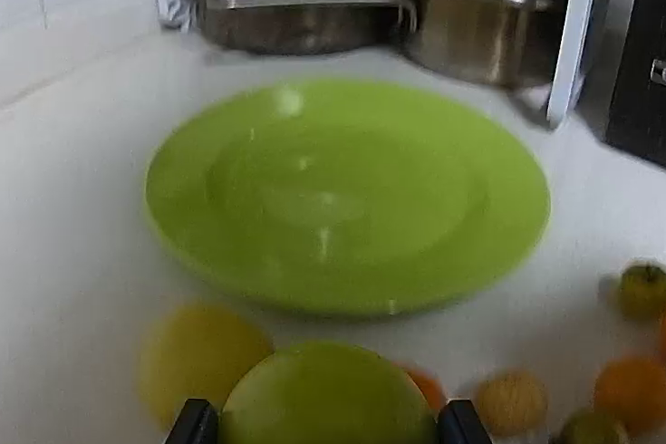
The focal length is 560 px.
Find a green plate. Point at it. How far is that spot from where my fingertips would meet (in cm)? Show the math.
Where the fingertips would meet: at (326, 414), depth ≈ 13.1 cm
Green plate: at (315, 197), depth ≈ 30.2 cm
Ahead = object depth − fingertip depth = 30.2 − 13.1 = 17.1 cm
Right of the fingertips ≈ -0.6 cm
Down from the fingertips ≈ -7.4 cm
Straight-line distance = √(ahead² + right² + down²) = √(17.1² + (-0.6)² + (-7.4)²) = 18.6 cm
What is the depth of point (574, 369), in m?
0.222
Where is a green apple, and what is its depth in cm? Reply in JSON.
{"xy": [325, 433], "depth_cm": 10.1}
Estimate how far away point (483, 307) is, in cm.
24.9
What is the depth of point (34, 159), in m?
0.347
